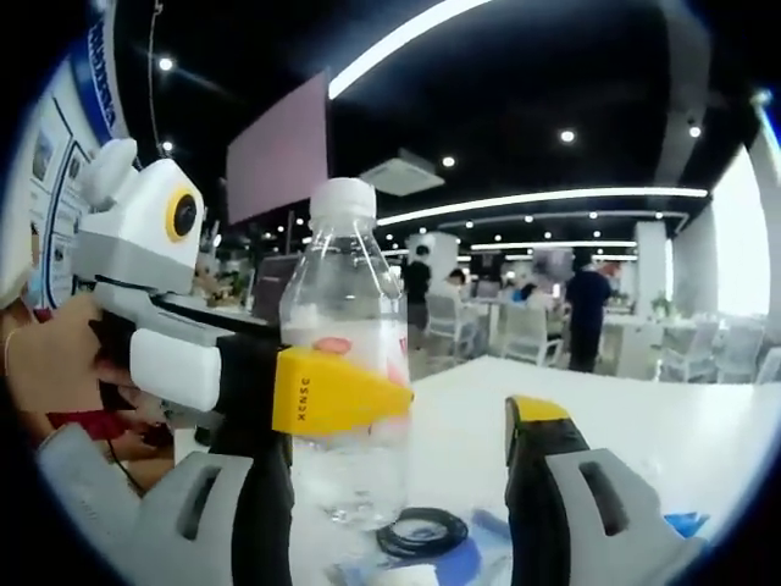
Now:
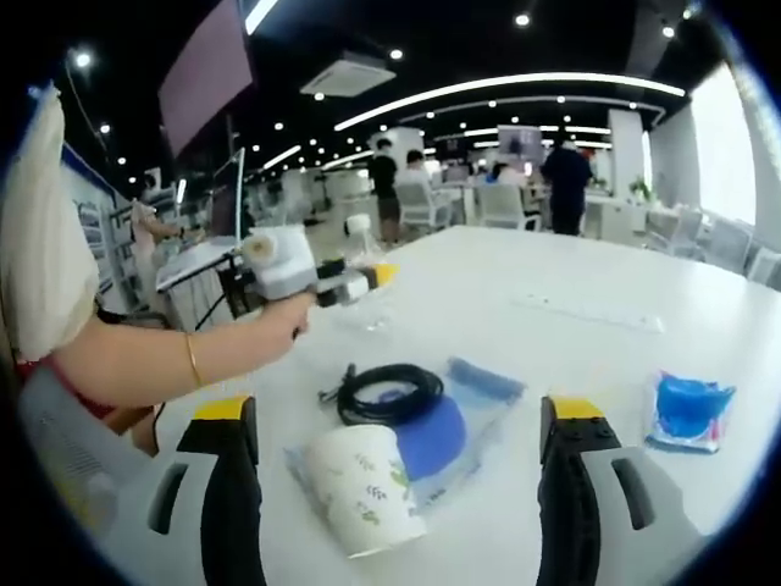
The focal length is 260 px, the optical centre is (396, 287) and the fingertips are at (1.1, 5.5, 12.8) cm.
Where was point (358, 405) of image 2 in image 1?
[397, 539]
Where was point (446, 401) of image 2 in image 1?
[468, 541]
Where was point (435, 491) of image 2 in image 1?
out of view
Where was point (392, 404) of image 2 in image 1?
[424, 540]
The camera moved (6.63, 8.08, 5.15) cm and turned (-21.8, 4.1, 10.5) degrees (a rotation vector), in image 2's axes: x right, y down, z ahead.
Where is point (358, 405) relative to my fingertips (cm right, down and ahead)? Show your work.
In image 1: (397, 539)
Lens distortion: too large to triangulate
Depth by eye ≈ 23.3 cm
Right of the camera ≈ -3.8 cm
Down from the camera ≈ 11.6 cm
Offset = (right, down, depth) - fingertips = (-3.8, 11.6, 23.3) - (1.1, 5.5, 12.8) = (-4.9, 6.1, 10.5) cm
Between the fingers? no
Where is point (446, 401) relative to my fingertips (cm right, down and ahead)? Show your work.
In image 1: (468, 541)
Lens distortion: too large to triangulate
Depth by eye ≈ 23.8 cm
Right of the camera ≈ 4.9 cm
Down from the camera ≈ 11.3 cm
Offset = (right, down, depth) - fingertips = (4.9, 11.3, 23.8) - (1.1, 5.5, 12.8) = (3.8, 5.8, 11.0) cm
Between the fingers? no
